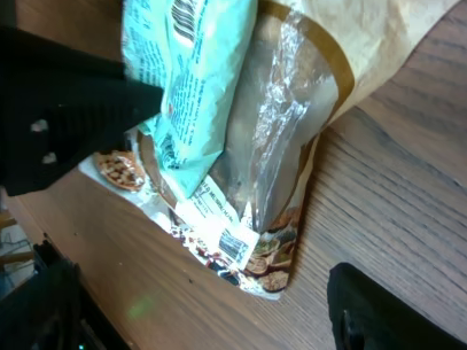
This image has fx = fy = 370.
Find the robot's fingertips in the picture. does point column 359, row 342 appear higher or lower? lower
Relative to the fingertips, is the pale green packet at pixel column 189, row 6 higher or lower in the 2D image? higher
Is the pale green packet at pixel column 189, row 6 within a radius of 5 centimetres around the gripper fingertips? no
